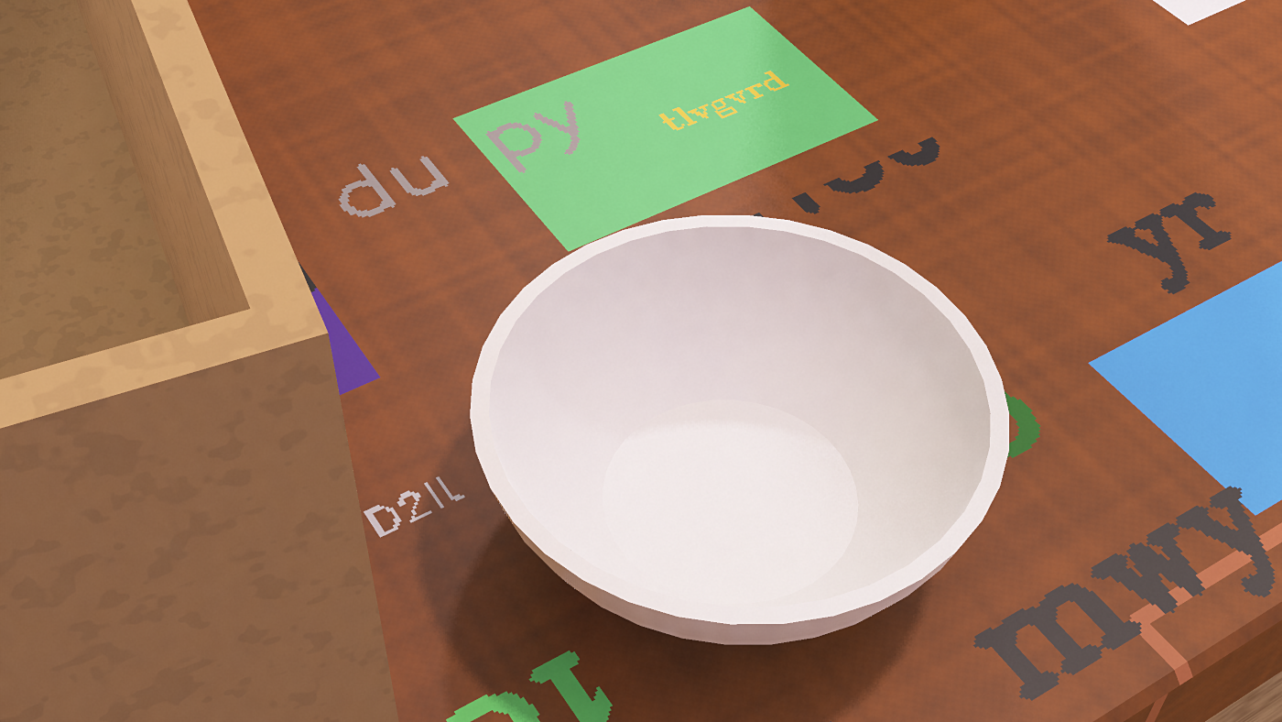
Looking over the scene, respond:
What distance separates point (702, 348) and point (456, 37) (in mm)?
119

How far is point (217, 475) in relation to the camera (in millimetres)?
159

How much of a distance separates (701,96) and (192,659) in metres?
0.218

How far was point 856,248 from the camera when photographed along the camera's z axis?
29.0cm

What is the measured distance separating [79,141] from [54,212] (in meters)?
0.022

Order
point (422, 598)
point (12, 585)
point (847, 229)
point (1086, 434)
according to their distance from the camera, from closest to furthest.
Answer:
1. point (12, 585)
2. point (422, 598)
3. point (1086, 434)
4. point (847, 229)

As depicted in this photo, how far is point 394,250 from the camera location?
33.1 cm

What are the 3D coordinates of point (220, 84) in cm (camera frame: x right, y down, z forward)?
(-4.5, -3.0, 17.5)

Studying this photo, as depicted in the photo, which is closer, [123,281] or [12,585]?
[12,585]

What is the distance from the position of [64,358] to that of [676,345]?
11.4cm

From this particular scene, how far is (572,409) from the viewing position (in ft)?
0.949

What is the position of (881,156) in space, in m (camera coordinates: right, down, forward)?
(0.052, -0.044, 0.353)

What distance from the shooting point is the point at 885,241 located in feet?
1.100

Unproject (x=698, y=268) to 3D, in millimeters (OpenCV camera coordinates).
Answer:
(10, -17, 297)

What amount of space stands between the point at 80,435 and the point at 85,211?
19.9 cm

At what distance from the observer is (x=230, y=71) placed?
36.9 centimetres

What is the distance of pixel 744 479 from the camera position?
0.288 m

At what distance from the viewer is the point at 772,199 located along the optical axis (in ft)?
1.126

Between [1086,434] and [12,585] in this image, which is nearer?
[12,585]

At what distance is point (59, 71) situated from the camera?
36.3cm

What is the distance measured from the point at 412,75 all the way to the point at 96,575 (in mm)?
224

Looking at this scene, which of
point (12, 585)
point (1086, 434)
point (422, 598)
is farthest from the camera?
point (1086, 434)
